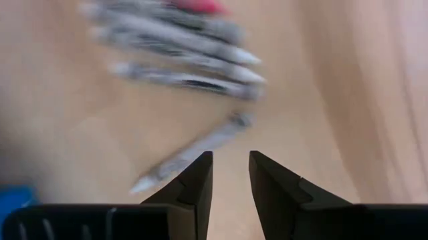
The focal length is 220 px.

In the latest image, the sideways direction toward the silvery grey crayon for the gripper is left.
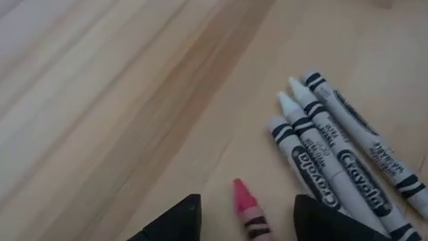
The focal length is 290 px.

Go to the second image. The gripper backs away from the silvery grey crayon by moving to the left.
